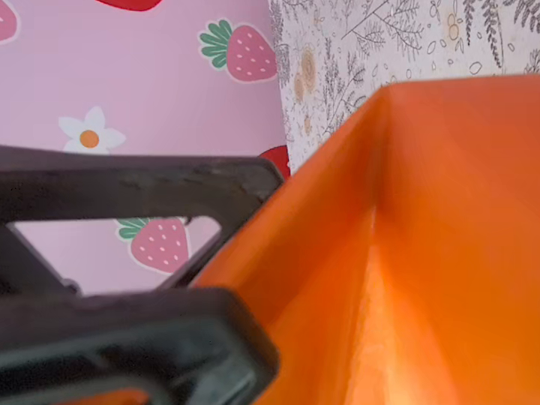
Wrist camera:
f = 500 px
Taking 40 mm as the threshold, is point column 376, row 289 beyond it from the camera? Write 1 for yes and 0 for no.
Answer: 1
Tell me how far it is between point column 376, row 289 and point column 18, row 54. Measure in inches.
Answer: around 24.5 in
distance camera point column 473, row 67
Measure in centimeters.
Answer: around 25.3 cm
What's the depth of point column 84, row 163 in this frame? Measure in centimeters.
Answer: around 10.5 cm
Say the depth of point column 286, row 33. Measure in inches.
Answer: around 22.2 in
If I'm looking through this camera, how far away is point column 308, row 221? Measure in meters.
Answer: around 0.088 m
